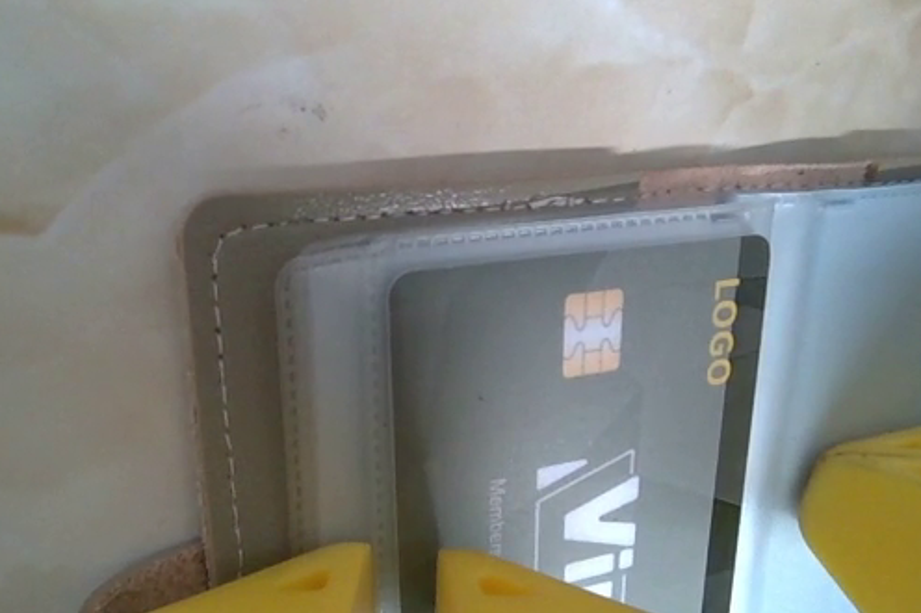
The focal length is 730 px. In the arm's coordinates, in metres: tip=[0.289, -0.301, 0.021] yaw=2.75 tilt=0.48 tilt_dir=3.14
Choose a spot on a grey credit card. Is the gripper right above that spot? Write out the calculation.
Grey credit card: pixel (578, 420)
Going straight down, the gripper lands at: (401, 577)
Error right in the image ≈ 0.026 m
Error up in the image ≈ 0.018 m
Image right, in the arm's axes = (cos(yaw), sin(yaw)) = (cos(2.75), sin(2.75)) = (-0.924, 0.382)
Image up, in the arm's axes = (-sin(yaw), cos(yaw)) = (-0.382, -0.924)
Move = error right × image right + error up × image up = 0.026 × (-0.924, 0.382) + 0.018 × (-0.382, -0.924) = (-0.031, -0.007) m
New position = tip + move = (0.289, -0.301) + (-0.031, -0.007) = (0.258, -0.308) m
Length of the move = √((-0.031)² + (-0.007)²) = 0.032 m
Lined up (within 0.02 m)? 0.032 ≥ 0.02, so no
